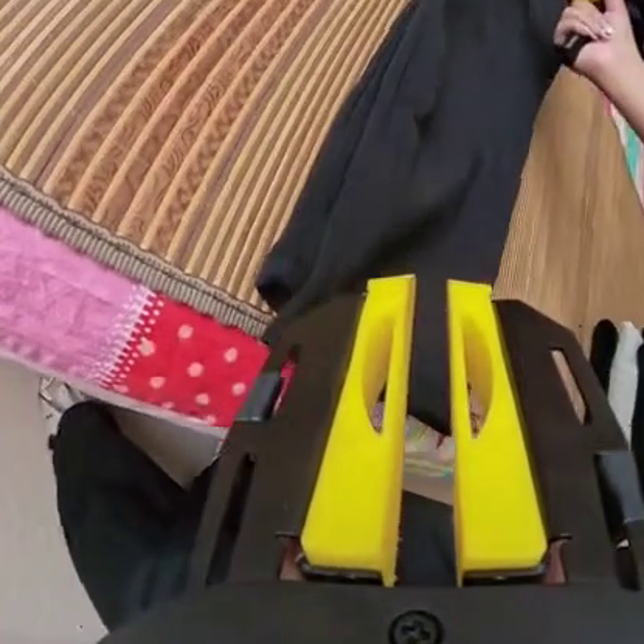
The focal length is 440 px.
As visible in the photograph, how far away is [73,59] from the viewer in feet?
0.567

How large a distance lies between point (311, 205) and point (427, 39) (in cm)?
19.3

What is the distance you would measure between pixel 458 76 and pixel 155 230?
0.968ft

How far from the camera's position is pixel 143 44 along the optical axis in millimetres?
193

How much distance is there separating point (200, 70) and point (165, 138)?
45mm

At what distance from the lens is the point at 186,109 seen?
21.4 centimetres

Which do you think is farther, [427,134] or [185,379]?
[427,134]

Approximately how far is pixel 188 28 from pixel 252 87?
2.00 inches

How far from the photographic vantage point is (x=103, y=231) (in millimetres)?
193

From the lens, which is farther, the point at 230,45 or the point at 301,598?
the point at 230,45

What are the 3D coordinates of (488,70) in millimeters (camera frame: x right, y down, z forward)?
(152, -248, 364)

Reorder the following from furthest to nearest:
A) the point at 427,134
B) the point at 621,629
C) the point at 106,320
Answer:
1. the point at 427,134
2. the point at 106,320
3. the point at 621,629

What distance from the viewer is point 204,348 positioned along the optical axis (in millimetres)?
233

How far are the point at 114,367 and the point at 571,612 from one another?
0.700 feet

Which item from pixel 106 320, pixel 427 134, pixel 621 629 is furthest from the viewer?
pixel 427 134

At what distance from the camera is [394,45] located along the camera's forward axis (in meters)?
0.295

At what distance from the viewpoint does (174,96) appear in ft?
0.684

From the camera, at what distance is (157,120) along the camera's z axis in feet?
0.671

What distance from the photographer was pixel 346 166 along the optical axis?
0.884 feet

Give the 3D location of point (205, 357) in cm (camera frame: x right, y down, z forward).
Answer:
(-6.2, 1.9, 23.4)

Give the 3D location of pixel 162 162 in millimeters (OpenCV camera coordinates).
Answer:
(-83, -77, 209)

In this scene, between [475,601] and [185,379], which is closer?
[475,601]

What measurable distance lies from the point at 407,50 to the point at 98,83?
22.8 centimetres
